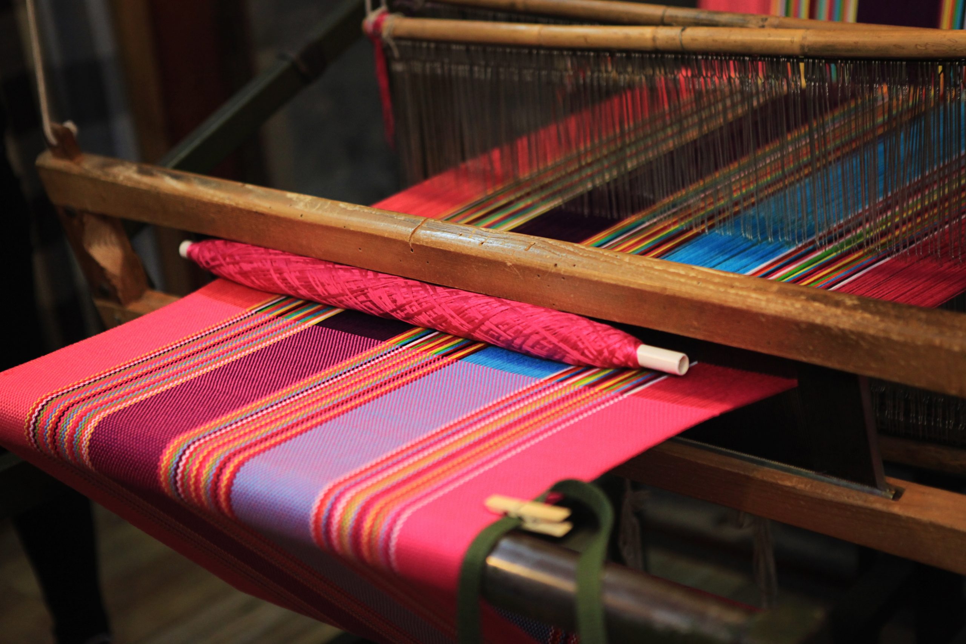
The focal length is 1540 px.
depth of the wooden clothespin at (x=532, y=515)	40.5 inches
